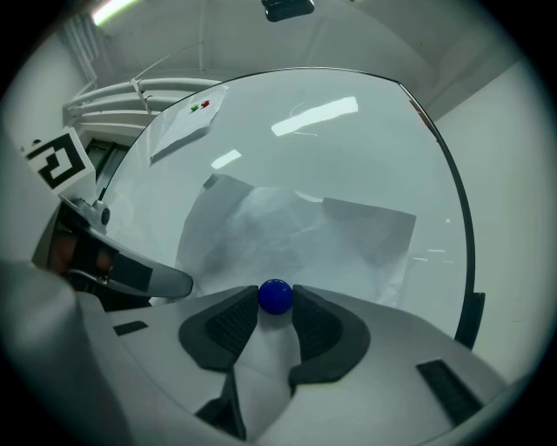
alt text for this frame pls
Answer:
Fisheye wrist view of a gripper holding a small round blue object in front of a whiteboard.
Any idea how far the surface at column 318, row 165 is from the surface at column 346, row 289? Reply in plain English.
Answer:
I get 12.7 centimetres.
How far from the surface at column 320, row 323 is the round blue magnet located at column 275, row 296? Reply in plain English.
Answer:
4.8 centimetres or so.
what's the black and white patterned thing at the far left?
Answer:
a square fiducial marker
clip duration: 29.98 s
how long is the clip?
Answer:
The clip is 29.98 s long.
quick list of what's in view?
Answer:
A whiteboard with sheets of paper on it, a gripper holding a blue ball, a black and white square marker, white pipes and a ceiling light.
